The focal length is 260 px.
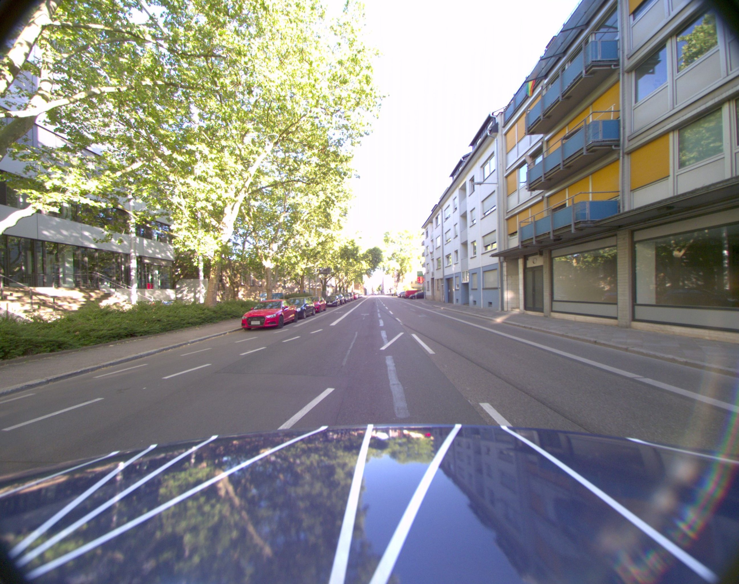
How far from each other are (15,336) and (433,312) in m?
19.3

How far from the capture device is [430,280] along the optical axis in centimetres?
4070

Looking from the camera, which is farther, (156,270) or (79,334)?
(156,270)

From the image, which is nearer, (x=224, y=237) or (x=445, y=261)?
(x=224, y=237)

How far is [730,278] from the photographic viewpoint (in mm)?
12636

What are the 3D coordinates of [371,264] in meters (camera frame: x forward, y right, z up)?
(50.78, 0.20, 6.01)

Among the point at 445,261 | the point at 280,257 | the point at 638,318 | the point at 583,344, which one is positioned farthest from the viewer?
the point at 445,261

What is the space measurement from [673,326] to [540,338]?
3.35 m

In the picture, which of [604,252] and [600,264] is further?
[600,264]

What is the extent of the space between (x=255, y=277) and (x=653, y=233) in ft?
180

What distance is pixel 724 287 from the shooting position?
41.7ft

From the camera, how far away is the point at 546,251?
1305cm

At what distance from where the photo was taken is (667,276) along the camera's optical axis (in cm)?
1268

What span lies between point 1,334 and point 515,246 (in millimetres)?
20760

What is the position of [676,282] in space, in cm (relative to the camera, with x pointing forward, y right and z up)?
(1272, 1499, 60)

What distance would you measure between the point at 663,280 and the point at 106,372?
21.9m

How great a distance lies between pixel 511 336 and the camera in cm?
967

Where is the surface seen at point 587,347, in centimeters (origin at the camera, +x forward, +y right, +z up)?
(771, 645, -157)

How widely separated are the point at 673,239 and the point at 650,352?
372 centimetres

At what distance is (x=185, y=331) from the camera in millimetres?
11890

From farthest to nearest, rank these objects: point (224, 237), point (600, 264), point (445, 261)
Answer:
point (445, 261), point (224, 237), point (600, 264)

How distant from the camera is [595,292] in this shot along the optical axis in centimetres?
1275

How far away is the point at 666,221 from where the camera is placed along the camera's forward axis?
7.55 m
